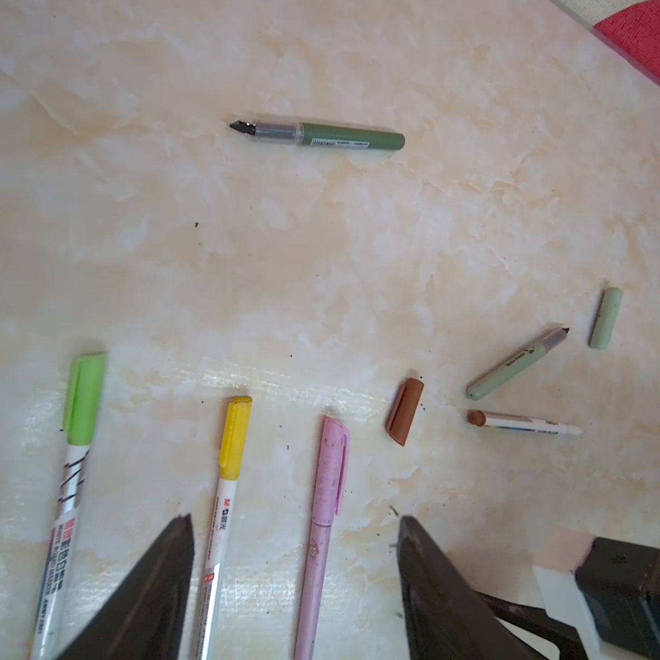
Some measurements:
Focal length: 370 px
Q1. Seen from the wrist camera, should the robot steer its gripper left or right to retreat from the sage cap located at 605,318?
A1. left

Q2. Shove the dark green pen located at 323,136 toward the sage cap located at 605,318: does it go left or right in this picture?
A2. right

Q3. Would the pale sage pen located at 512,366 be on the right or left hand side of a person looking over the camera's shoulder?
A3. right

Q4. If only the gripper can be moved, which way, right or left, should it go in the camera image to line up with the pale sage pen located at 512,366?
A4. right

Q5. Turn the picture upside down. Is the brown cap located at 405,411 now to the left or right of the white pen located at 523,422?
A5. right

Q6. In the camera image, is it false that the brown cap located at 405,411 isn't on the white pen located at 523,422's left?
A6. yes

